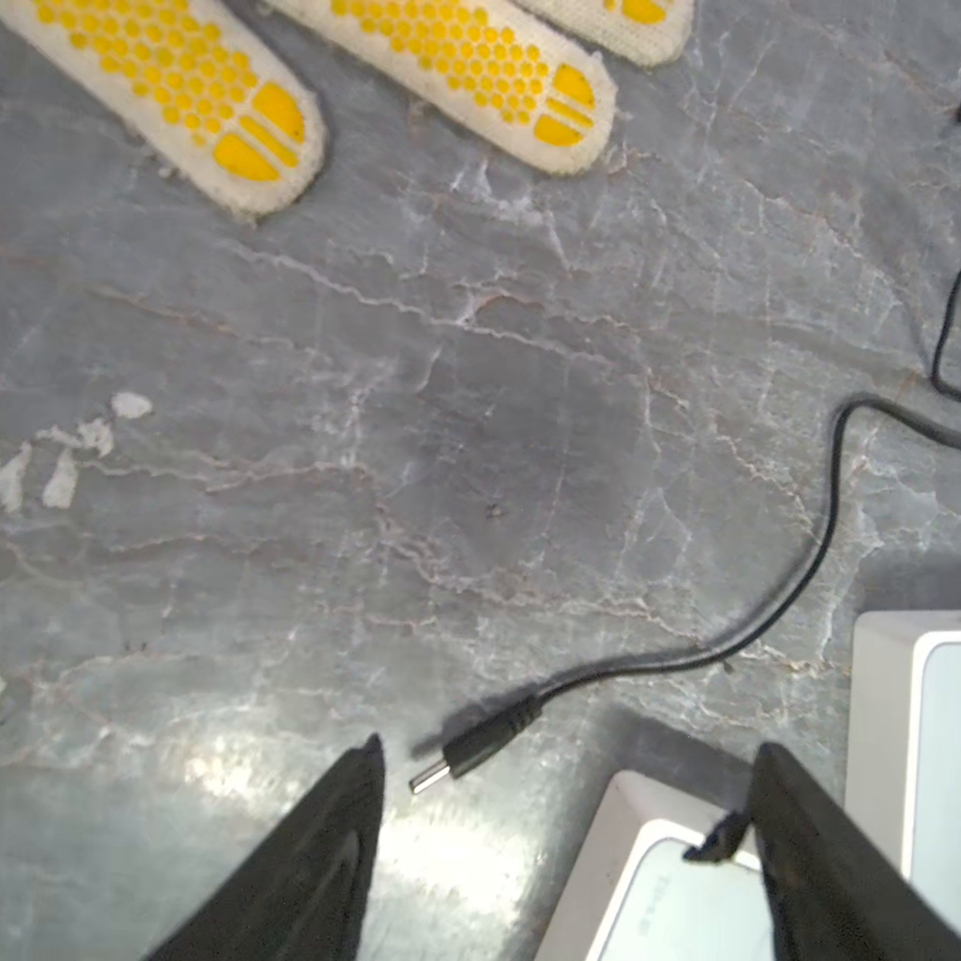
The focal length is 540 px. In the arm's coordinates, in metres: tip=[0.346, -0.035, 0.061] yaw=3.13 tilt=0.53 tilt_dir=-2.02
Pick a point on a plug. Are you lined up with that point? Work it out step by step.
Plug: pixel (471, 753)
Going straight down, the gripper lands at: (501, 680)
Gap right in the image ≈ -0.008 m
Gap up in the image ≈ -0.015 m
Image right, in the arm's axes = (cos(yaw), sin(yaw)) = (cos(3.13), sin(3.13)) = (-1.000, 0.012)
Image up, in the arm's axes = (-sin(yaw), cos(yaw)) = (-0.012, -1.000)
Move = gap right * image right + gap up * image up = -0.008 * (-1.000, 0.012) + (-0.015) * (-0.012, -1.000) = (0.008, 0.015) m
New position = tip + move = (0.346, -0.035) + (0.008, 0.015) = (0.354, -0.020) m
Length of the move = sqrt(0.008^2 + 0.015^2) = 0.017 m
Lined up (within 0.02 m)? 0.017 < 0.02, so yes
